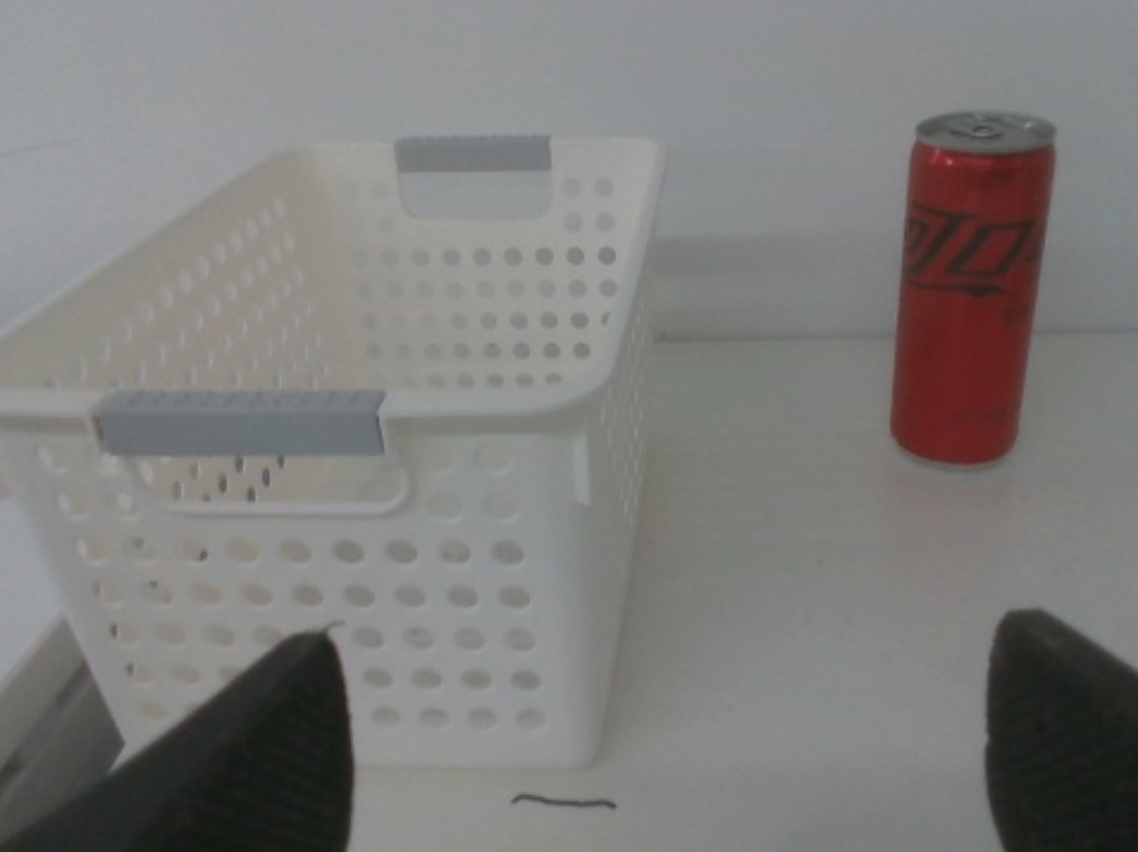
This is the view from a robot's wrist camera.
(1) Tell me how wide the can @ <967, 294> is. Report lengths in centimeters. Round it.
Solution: Close to 5cm.
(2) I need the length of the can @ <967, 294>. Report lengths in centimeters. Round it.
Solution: I'd say 15cm.
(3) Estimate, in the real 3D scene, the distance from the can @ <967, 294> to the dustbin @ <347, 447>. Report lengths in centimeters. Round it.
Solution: 28cm
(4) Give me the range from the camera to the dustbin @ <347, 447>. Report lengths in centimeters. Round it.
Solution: About 26cm.
